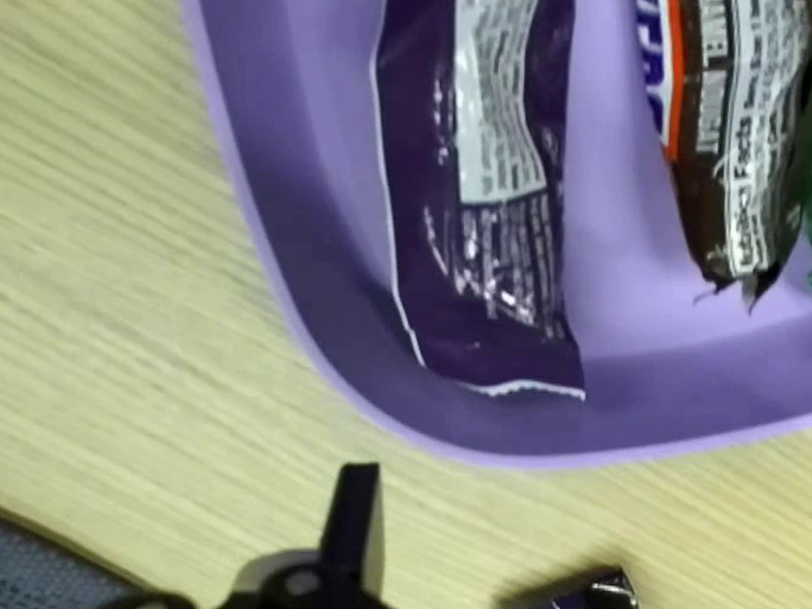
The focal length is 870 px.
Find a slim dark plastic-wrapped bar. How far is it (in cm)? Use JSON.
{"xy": [474, 44], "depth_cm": 15.9}
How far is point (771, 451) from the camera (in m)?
0.25
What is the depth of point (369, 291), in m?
0.22
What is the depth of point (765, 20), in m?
0.17
